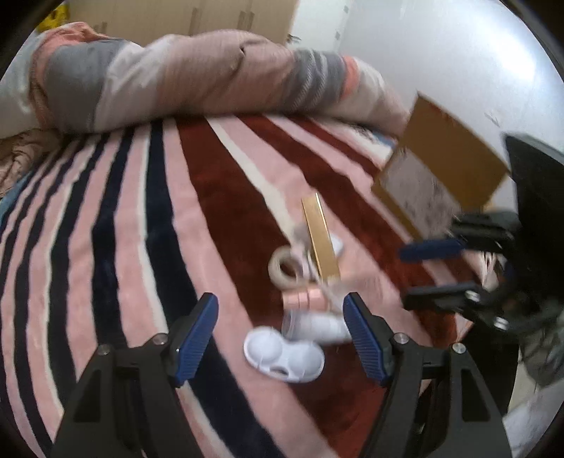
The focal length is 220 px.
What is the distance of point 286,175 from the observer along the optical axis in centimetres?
30.3

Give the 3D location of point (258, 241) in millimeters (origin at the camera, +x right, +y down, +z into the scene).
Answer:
(-24, 4, 220)

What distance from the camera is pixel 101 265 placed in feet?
0.529

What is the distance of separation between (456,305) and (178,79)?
0.534 m

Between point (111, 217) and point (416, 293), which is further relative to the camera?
point (111, 217)

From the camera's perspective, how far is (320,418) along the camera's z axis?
120 millimetres

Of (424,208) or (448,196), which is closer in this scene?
(448,196)

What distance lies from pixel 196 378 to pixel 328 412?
103mm

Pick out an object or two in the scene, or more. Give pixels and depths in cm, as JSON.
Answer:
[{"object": "pink cap", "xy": [302, 299], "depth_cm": 16.9}, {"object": "striped blanket", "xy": [116, 218], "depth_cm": 19.8}, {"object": "long gold box", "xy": [321, 240], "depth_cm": 20.4}, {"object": "rolled striped quilt", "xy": [197, 78], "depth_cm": 33.9}, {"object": "open cardboard box", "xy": [434, 176], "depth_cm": 22.2}]

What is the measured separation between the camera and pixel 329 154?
1.265 feet

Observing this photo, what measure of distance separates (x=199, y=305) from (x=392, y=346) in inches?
3.64

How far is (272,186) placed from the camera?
0.280 meters

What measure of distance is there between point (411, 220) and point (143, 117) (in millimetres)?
571

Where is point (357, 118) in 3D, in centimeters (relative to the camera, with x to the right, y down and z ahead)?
(25.1, -39.5, 60.3)

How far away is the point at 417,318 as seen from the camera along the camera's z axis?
0.192m

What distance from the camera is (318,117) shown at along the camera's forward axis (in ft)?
1.895

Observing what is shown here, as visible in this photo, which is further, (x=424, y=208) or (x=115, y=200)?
(x=424, y=208)

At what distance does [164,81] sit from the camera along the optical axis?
0.299 m
